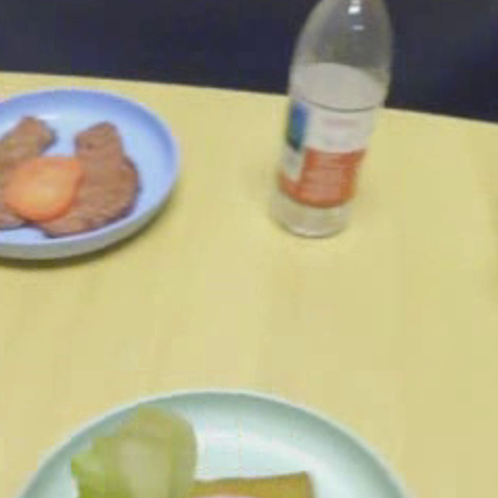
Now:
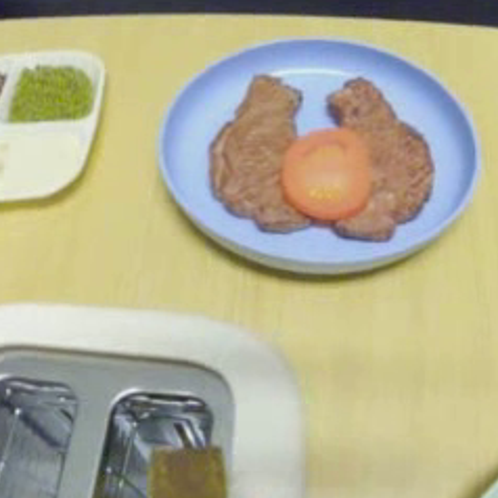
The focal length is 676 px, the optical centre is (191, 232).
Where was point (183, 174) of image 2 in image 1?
out of view
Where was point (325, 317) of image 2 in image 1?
[10, 297]
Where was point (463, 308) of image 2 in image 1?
[124, 299]
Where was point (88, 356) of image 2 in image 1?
out of view
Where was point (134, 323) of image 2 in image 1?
out of view
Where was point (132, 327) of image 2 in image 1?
out of view
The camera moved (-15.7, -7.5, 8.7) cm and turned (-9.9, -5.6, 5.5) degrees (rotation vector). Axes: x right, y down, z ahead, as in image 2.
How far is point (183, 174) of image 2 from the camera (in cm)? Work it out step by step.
Same point in image 1: out of view, so can't triangulate
Depth by eye ≈ 42.2 cm
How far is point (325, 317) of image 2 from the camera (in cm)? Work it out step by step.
Same point in image 1: (10, 297)
Lens distortion: too large to triangulate
Depth by eye ≈ 37.3 cm
